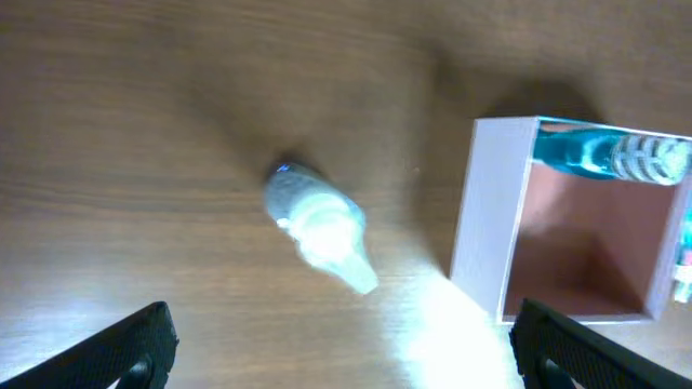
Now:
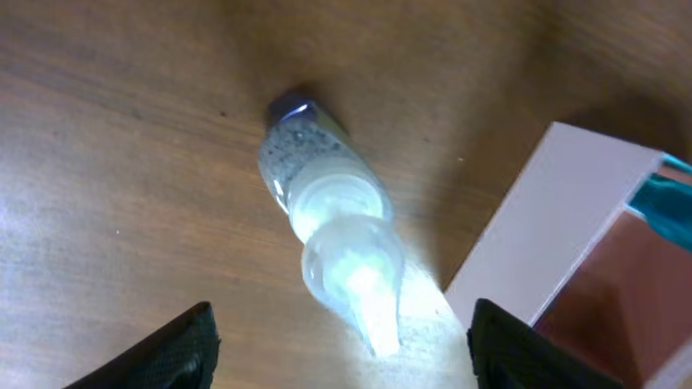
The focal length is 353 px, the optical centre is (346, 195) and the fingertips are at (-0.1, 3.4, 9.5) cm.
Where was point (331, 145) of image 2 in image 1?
[306, 182]
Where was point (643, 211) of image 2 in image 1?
[544, 159]
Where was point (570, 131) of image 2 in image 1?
[487, 122]
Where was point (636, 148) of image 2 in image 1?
[524, 119]
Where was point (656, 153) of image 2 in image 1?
[534, 118]
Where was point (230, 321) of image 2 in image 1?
[281, 353]
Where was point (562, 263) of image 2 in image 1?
[511, 215]
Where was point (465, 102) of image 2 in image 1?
[404, 128]
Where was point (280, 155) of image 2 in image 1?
[276, 197]
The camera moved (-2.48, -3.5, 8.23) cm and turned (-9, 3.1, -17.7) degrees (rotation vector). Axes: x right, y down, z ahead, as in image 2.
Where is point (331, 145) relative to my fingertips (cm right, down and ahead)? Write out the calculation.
In image 1: (306, 182)
Lens distortion: small
With the camera's turn undone = (306, 182) rotated by (9, -3.1, 17.7) degrees = (300, 111)
Shift in y = 111 - 145 = -34 px
Pixels from centre = 111 - 195 = -84 px
Depth = (focal length · move down - pixels from centre · move ahead) / shift = (353 · (-3.5) - (-84) · 8.23) / (-34) = (-1235.5 - (-691.32)) / (-34) = -544.18 / (-34) = 16.0 cm
Right of the camera = (x - centre x) · depth / focal length = (331 - 346) · 16.0 / 353 = -0.7 cm
Down from the camera = (y - centre y) · depth / focal length = (145 - 195) · 16.0 / 353 = -2.3 cm
Offset = (right, down, depth) - fingertips = (-0.7, -2.3, 16.0) - (-0.1, 3.4, 9.5) = (-0.6, -5.7, 6.5) cm
Between the fingers? no
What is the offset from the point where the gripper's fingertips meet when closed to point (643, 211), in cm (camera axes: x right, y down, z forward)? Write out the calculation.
In image 1: (544, 159)
Lens distortion: small
With the camera's turn undone = (544, 159) rotated by (9, -3.1, 17.7) degrees = (532, 163)
Shift in x = 532 - 643 = -111 px
Pixels from centre = 532 - 346 = 186 px
Depth = (focal length · move right - pixels from centre · move ahead) / shift = (353 · (-2.48) - 186 · 8.23) / (-111) = (-875.44 - 1530.78) / (-111) = -2406.22 / (-111) = 21.7 cm
Right of the camera ≈ 18.6 cm
Down from the camera ≈ 1.0 cm
Offset = (right, down, depth) - fingertips = (18.6, 1.0, 21.7) - (-0.1, 3.4, 9.5) = (18.7, -2.4, 12.2) cm
Between the fingers? no
